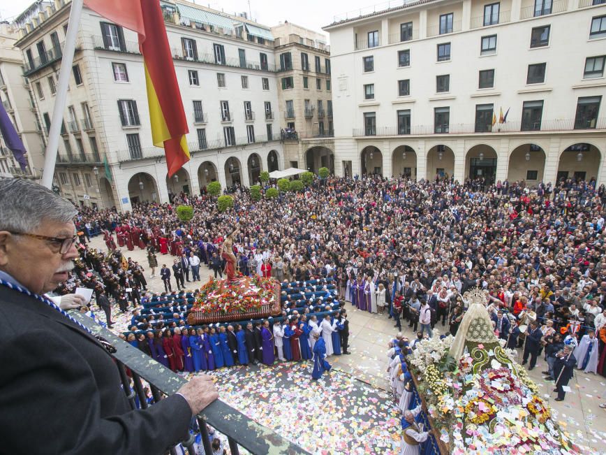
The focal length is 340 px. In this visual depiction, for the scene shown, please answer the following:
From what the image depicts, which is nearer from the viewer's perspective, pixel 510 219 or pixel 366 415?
pixel 366 415

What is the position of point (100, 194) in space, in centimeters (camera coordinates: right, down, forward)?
(-1809, -293, 3111)

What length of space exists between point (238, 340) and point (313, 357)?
255cm

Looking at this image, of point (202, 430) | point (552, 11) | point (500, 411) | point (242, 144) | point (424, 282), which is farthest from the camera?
point (242, 144)

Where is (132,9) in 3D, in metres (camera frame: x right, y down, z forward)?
(-2.29, -2.93, 4.68)

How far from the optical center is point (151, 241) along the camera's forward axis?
23416 millimetres

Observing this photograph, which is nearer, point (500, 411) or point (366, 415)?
point (500, 411)

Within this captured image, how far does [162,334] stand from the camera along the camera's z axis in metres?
11.4

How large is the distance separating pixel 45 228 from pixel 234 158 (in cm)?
3984

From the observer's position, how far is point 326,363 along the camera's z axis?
10738mm

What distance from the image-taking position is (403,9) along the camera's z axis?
31271 millimetres

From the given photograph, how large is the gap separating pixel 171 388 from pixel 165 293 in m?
14.7

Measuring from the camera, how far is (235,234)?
67.4 feet

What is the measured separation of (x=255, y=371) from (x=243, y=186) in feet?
92.8

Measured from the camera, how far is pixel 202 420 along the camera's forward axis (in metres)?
1.82

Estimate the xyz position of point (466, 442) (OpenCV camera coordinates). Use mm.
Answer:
(2902, 3814, 6071)

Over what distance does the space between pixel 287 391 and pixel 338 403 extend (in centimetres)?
164

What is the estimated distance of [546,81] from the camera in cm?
2717

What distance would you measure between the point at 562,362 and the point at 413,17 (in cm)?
3268

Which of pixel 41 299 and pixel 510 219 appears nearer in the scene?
pixel 41 299

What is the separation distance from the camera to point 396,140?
35060 millimetres

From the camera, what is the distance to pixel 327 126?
157ft

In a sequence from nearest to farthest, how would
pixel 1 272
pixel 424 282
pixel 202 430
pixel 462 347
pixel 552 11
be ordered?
pixel 1 272
pixel 202 430
pixel 462 347
pixel 424 282
pixel 552 11
